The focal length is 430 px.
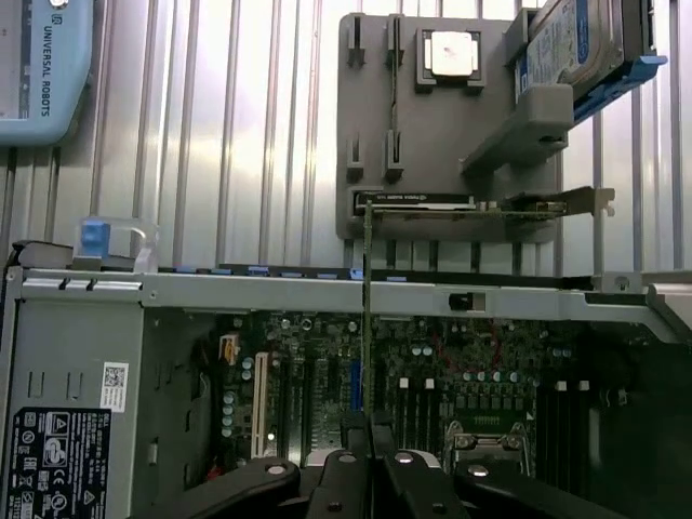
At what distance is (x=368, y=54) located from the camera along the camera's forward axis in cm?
40.3

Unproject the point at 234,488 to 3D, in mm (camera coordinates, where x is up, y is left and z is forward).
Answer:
(-48, 24, 90)

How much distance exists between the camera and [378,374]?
371 millimetres

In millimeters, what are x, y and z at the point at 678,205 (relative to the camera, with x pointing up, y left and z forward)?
(58, -327, 413)

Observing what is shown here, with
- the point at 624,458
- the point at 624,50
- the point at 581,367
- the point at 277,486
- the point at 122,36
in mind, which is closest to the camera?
the point at 277,486

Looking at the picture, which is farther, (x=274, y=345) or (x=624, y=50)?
(x=274, y=345)

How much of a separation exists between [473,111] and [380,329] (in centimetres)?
22.3

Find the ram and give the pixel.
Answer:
[368, 303]

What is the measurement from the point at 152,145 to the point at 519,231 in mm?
355

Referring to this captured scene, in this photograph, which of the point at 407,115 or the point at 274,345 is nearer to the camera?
the point at 274,345

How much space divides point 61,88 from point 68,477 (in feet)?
1.027

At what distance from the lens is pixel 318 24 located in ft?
1.354

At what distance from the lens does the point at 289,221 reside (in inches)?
15.56

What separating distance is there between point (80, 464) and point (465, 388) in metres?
0.288

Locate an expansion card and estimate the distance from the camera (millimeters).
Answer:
(487, 205), 333 millimeters

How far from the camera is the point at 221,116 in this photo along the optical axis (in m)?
0.402

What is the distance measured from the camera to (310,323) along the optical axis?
372mm

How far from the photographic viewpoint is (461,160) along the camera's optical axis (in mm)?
399

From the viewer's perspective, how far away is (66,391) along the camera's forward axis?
0.729 feet
